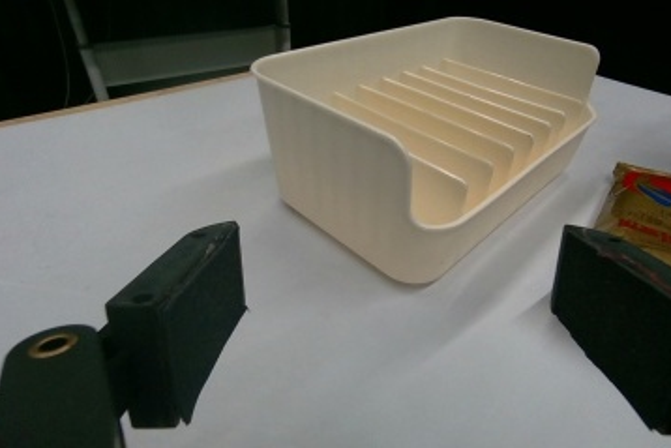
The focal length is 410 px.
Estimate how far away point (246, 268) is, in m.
0.24
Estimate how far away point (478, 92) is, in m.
0.32
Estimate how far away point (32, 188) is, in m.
0.28
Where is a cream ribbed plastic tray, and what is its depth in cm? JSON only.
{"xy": [355, 177], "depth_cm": 20.5}
